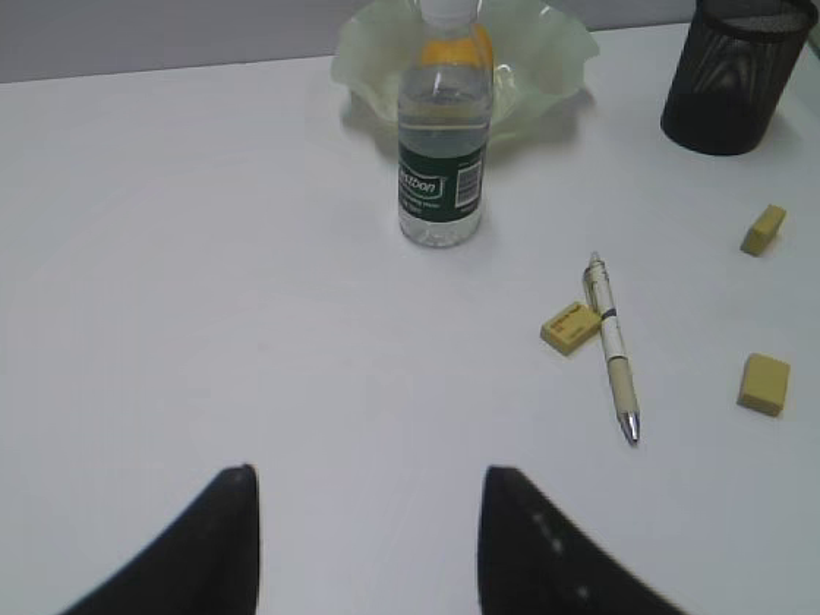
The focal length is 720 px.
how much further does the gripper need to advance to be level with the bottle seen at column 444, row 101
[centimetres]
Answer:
35.0 centimetres more.
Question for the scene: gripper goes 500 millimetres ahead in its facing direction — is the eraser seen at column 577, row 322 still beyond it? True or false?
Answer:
False
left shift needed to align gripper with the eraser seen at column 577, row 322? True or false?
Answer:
False
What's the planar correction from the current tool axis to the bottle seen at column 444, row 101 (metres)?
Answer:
Move 0.051 metres right and 0.043 metres up.
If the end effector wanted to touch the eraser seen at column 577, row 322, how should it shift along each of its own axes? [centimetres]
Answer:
Shift 13.4 centimetres right, 8.4 centimetres down and 31.3 centimetres forward.
